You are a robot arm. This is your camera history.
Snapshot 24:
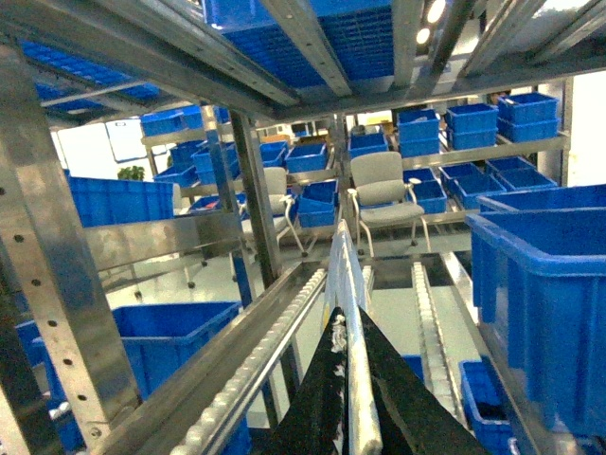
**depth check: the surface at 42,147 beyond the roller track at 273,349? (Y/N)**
N

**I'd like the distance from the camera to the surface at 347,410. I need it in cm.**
I'd say 7.4 centimeters.

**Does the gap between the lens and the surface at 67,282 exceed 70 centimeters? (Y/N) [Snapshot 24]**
N

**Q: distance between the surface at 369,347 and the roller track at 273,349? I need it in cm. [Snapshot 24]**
roughly 65.7 centimeters

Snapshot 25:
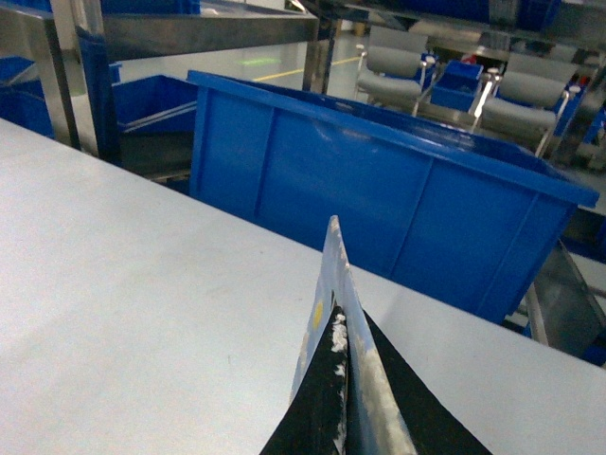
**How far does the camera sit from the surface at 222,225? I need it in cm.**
40.7 centimeters.

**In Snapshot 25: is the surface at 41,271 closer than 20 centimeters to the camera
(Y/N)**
N

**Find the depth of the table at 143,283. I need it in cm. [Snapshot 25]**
32.4 centimeters.

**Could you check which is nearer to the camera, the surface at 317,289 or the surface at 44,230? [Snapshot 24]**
The surface at 44,230 is nearer the lens.

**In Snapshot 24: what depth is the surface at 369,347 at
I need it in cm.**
The surface at 369,347 sits about 8.0 centimeters away.

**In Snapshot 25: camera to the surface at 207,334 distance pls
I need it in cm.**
Somewhere near 29.0 centimeters.

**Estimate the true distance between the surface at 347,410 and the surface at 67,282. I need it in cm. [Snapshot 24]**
The distance is about 43.2 centimeters.

